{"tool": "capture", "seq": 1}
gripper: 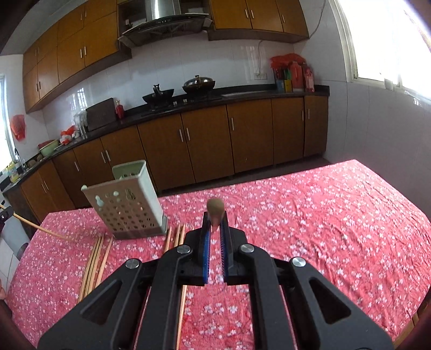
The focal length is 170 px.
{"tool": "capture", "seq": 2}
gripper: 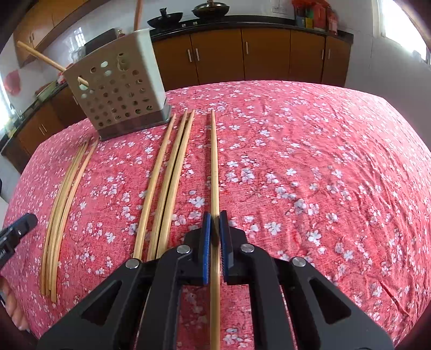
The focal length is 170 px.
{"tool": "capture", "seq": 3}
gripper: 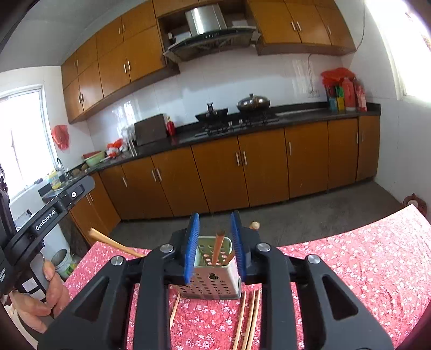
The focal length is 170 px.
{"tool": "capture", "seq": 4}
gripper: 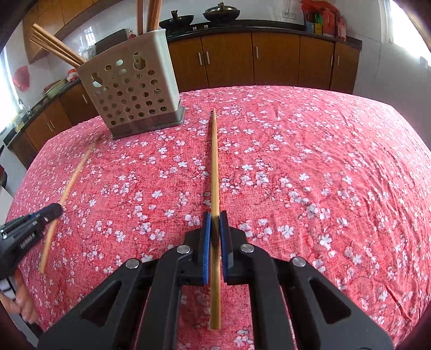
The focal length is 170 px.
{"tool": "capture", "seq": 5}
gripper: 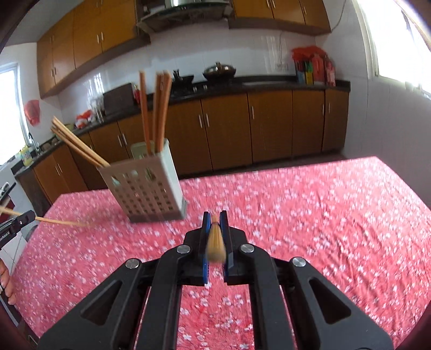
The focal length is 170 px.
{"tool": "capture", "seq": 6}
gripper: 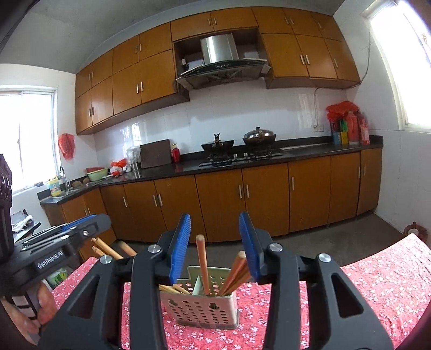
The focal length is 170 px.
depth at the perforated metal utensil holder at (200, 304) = 0.20 m
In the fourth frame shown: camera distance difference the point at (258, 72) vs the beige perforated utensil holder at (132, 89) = 0.97 m
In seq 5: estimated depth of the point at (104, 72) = 1.43 m
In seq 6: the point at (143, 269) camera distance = 0.06 m
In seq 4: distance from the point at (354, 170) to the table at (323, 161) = 0.04 m
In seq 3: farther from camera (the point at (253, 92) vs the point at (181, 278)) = The point at (253, 92)
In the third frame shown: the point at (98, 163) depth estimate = 1.77 m
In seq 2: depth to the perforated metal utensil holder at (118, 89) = 0.18 m
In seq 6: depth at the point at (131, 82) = 1.46 m
